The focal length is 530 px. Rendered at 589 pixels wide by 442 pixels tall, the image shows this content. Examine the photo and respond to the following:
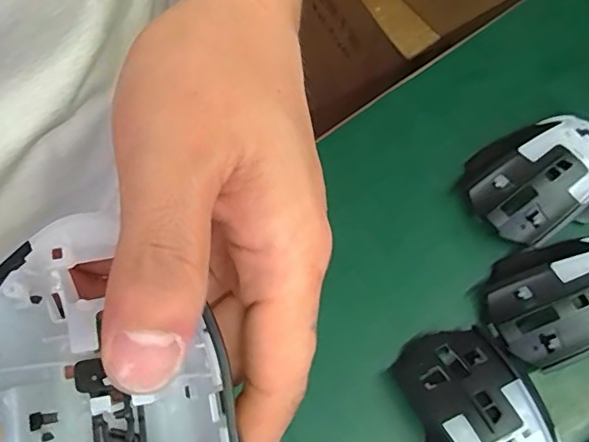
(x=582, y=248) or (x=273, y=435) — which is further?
(x=582, y=248)

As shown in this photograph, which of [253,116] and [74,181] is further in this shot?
[74,181]

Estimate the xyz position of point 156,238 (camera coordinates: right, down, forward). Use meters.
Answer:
(-0.034, 0.004, 0.126)

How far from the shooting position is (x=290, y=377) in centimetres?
15.5

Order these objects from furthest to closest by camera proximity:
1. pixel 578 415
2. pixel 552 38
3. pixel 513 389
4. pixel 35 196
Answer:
pixel 552 38
pixel 578 415
pixel 513 389
pixel 35 196

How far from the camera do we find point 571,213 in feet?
1.140

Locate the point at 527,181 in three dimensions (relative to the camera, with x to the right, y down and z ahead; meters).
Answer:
(0.147, -0.025, 0.351)

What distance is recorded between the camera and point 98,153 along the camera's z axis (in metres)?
0.282

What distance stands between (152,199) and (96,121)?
166 mm

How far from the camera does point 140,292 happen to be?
0.410 feet

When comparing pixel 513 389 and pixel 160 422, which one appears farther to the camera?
pixel 513 389

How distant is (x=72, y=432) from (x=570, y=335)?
0.915ft

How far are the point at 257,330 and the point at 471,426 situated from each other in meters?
0.189

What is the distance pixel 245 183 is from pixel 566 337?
0.836 ft

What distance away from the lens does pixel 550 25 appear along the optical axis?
0.445 meters

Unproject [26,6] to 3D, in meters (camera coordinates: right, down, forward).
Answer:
(-0.102, -0.081, 0.198)

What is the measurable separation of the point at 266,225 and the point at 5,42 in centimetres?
14.0

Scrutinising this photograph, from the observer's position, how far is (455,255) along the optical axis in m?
0.368

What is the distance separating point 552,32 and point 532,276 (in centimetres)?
21.9

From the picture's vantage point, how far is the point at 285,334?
153 mm

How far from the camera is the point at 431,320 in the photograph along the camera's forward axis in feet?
1.160

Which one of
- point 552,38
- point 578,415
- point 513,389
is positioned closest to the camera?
point 513,389

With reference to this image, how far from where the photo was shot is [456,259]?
1.203 feet
